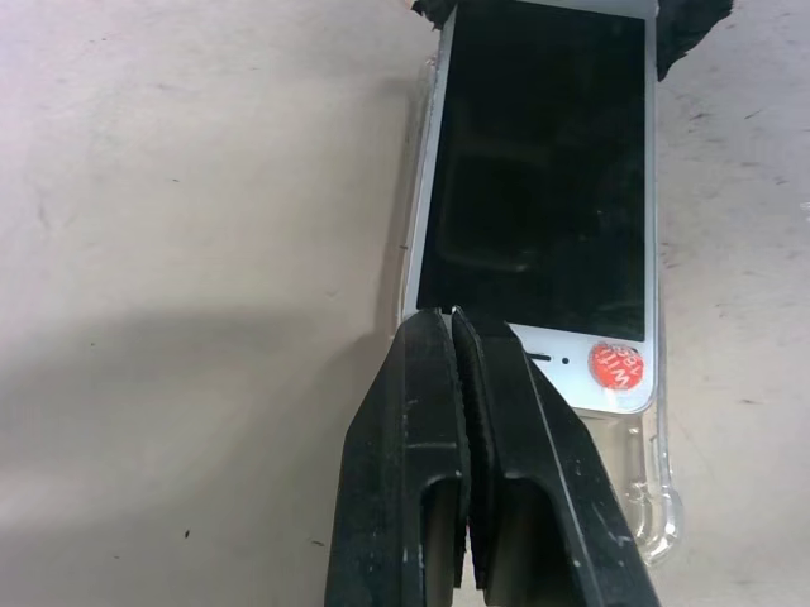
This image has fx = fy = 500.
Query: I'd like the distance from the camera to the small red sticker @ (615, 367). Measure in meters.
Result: Approx. 0.101 meters
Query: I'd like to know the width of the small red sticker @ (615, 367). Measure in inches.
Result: Approx. 0.4 inches
